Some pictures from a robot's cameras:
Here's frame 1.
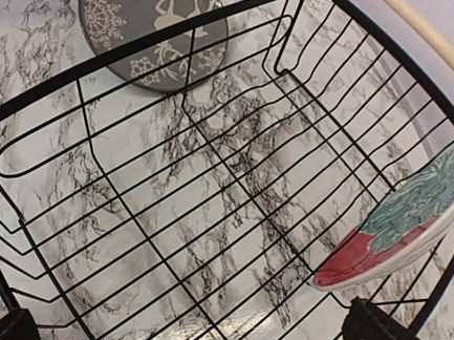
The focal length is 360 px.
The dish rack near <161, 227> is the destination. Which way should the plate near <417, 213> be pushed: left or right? left
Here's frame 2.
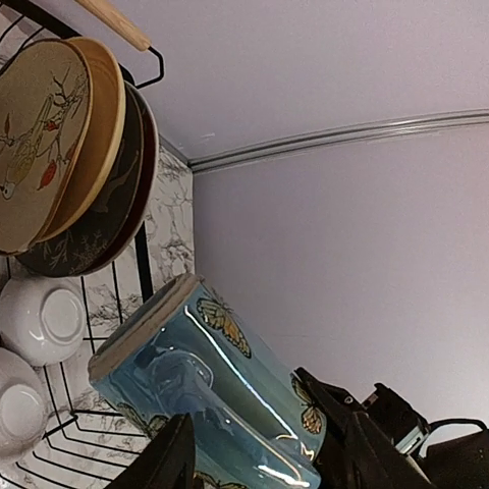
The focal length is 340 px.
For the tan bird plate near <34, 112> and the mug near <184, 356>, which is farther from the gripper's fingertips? tan bird plate
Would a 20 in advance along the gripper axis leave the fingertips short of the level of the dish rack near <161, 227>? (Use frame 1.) No.
